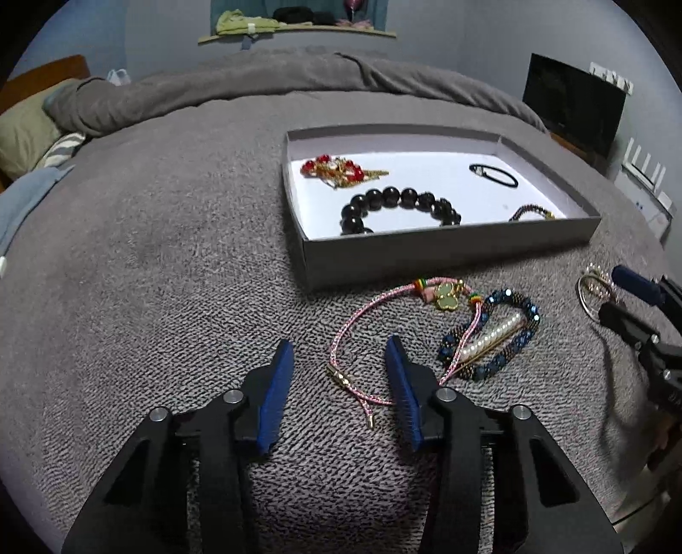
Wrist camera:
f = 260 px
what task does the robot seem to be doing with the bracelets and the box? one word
Tidying
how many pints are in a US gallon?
There are 8 US pints in a US gallon.
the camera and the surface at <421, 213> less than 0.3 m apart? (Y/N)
Y
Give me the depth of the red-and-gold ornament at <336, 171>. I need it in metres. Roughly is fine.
0.22 m
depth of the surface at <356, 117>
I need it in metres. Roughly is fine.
0.38 m
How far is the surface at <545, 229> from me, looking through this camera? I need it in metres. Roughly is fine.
0.14 m
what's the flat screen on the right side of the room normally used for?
It's normally used for watching shows or other video.
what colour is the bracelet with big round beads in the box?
The bracelet with big round beads is black.
